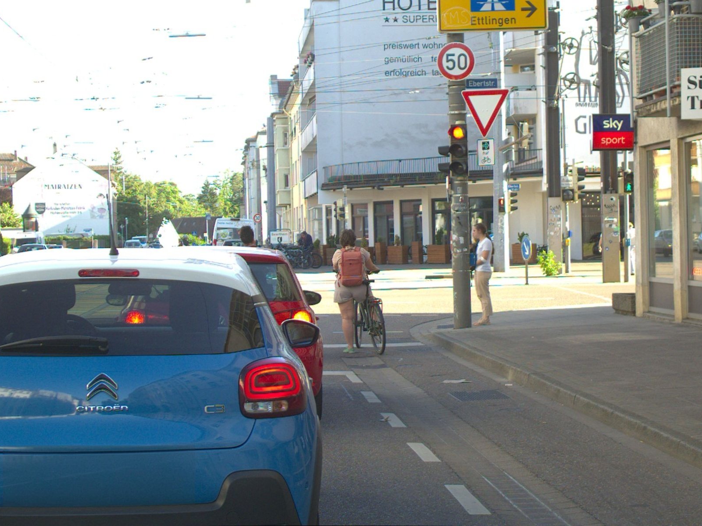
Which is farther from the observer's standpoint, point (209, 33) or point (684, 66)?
point (209, 33)

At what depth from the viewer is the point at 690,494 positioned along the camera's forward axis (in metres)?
8.96

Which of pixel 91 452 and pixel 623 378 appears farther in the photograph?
pixel 623 378

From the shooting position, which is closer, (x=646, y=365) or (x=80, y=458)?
(x=80, y=458)

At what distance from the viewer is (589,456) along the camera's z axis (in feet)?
34.2

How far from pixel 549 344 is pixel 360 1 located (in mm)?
56581

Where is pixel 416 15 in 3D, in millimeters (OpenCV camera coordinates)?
(3207, -12109, 74043)

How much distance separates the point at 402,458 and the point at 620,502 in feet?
7.26

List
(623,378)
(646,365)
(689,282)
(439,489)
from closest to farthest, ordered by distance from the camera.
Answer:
(439,489)
(623,378)
(646,365)
(689,282)

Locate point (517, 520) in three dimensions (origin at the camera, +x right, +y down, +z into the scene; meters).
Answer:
(0.93, 1.42, 8.38)

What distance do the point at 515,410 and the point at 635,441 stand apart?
89.3 inches

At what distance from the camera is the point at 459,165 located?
244 ft

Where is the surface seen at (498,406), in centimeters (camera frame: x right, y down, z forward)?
(134, 129, 1368)

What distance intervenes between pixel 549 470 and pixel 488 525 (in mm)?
2034

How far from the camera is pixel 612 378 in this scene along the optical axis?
1461cm

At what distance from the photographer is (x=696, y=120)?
58.4 ft

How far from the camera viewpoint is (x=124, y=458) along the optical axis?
552 centimetres

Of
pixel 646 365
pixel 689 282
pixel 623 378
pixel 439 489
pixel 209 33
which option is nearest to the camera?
pixel 439 489

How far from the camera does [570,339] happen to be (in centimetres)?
1943

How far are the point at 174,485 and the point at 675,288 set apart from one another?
17709 millimetres

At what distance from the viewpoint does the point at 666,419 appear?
1140 centimetres

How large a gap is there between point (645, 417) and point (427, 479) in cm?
255

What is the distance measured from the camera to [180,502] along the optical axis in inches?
218
